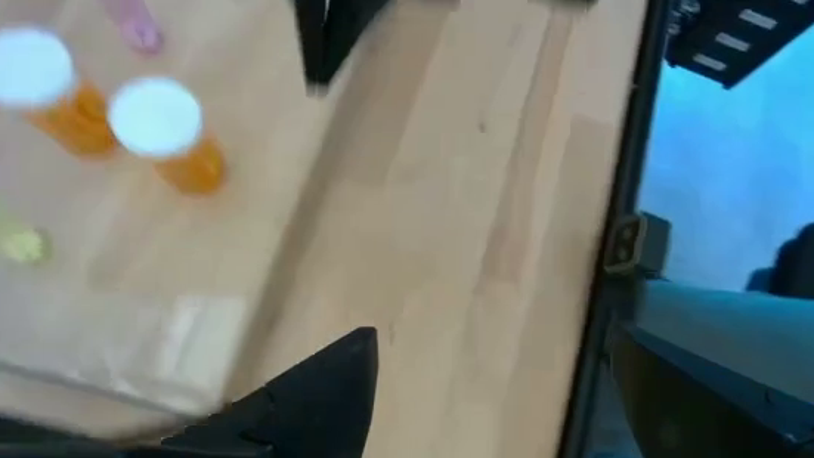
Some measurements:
in gripper-cam coordinates, is the white cap at column 154, row 115 an up move or a down move? -> The gripper should go up.
Test item: indicate whether the white cap at column 154, row 115 is located left or right of the gripper. -> Left, as far as I can tell.
Let me know the depth of the white cap at column 154, row 115. -> Approximately 10.1 inches.
